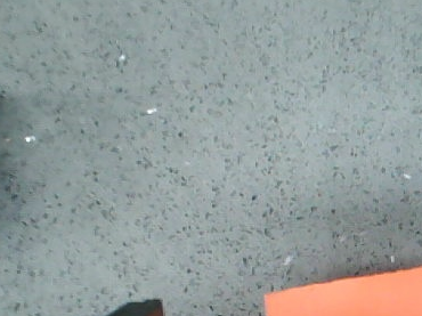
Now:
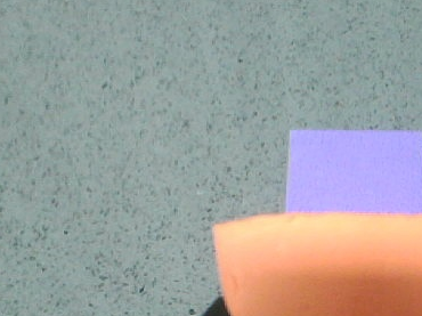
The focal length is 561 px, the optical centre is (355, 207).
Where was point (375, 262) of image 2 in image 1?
out of view
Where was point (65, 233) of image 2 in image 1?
out of view
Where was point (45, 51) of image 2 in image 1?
out of view
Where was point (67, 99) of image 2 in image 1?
out of view
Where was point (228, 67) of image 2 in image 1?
out of view
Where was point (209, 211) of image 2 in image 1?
out of view
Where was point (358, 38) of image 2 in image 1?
out of view
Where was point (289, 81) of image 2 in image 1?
out of view
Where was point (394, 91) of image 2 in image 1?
out of view
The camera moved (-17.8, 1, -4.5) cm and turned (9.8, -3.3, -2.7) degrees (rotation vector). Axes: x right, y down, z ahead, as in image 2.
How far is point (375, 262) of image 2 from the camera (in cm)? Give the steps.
Match in image 1: out of view, so can't triangulate
Estimated depth: about 10.9 cm
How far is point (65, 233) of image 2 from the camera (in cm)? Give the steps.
Match in image 1: out of view, so can't triangulate
Estimated depth: about 29.2 cm
